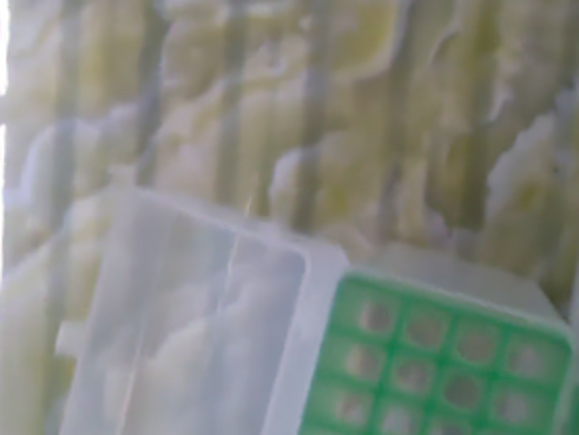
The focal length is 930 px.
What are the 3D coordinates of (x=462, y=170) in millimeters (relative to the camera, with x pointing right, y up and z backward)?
(81, 23, -434)

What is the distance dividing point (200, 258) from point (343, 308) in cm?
15.8

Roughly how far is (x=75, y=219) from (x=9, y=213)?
33 mm

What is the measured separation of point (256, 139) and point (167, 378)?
0.411 feet

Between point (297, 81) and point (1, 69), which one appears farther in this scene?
point (1, 69)

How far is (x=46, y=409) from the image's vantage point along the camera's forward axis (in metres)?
0.485

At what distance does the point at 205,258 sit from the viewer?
0.461 meters

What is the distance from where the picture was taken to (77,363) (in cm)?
48.0

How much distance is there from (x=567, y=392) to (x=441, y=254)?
5.70 inches

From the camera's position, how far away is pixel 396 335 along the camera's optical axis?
0.312m

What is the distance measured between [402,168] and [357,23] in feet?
0.230

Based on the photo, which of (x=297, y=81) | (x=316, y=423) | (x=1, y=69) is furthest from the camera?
(x=1, y=69)

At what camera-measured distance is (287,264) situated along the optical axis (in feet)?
1.482

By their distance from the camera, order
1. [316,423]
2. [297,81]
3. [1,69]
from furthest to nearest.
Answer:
[1,69], [297,81], [316,423]

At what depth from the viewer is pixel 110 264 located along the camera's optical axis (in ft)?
1.546

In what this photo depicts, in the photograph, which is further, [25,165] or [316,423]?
[25,165]

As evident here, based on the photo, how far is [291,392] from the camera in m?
0.328

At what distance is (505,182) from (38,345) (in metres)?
0.244

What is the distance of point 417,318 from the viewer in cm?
31.0

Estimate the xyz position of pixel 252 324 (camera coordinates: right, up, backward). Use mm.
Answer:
(-18, -52, -458)

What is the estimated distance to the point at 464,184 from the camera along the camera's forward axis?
0.434 meters

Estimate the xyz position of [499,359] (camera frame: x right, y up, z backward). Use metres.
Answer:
(0.070, -0.048, -0.306)

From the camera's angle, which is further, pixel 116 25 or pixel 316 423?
pixel 116 25
